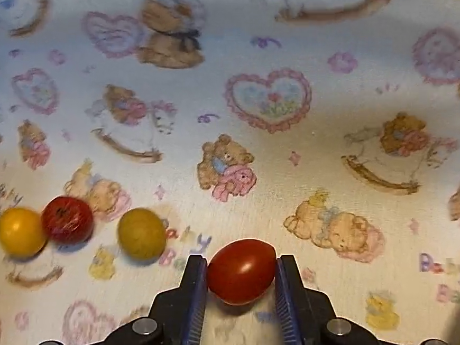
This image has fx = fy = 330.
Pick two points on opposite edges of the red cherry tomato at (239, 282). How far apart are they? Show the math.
Real span ≈ 2.6 cm
Edge pixels: (238, 307), (243, 239)
Apparent span = sqrt((243 - 238)^2 + (307 - 239)^2) = 68 px
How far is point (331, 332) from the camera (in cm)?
7.6
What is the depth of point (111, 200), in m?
0.170
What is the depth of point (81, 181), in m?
0.177
